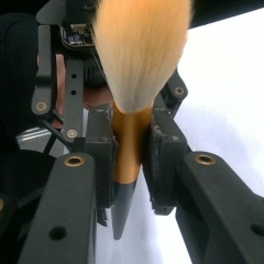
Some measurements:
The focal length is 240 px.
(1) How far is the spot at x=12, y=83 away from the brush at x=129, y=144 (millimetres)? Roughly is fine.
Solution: around 199 mm
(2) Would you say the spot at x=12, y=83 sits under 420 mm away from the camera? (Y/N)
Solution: Y
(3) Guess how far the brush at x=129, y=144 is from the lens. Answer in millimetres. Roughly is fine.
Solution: around 97 mm
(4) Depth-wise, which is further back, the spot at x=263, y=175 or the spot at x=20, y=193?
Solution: the spot at x=20, y=193
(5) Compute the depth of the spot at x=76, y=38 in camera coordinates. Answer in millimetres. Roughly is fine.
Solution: around 135 mm
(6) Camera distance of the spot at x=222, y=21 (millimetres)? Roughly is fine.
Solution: around 428 mm
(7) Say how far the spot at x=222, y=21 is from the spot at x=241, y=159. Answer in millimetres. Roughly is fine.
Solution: around 289 mm
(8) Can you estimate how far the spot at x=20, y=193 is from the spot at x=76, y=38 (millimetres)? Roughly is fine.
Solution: around 213 mm
